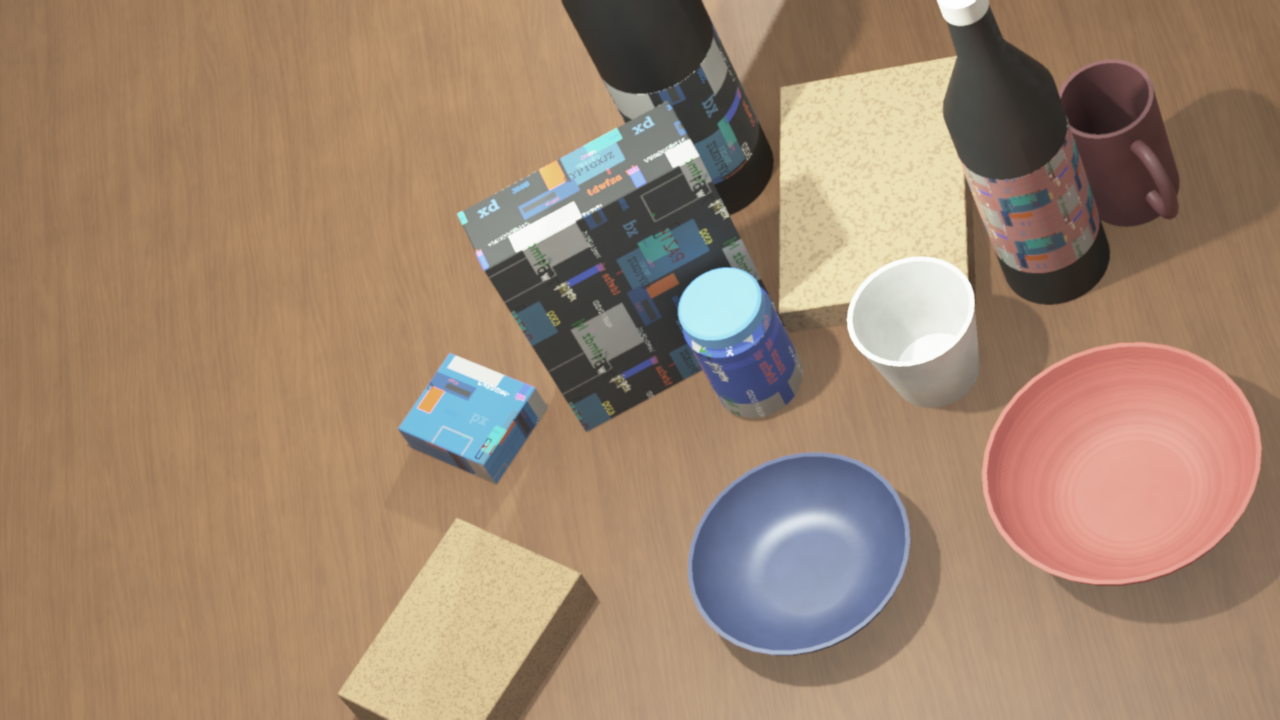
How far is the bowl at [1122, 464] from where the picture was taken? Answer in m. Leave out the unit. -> 1.99
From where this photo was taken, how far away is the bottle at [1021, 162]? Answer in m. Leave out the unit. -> 1.95
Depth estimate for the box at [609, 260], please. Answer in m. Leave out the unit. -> 2.02
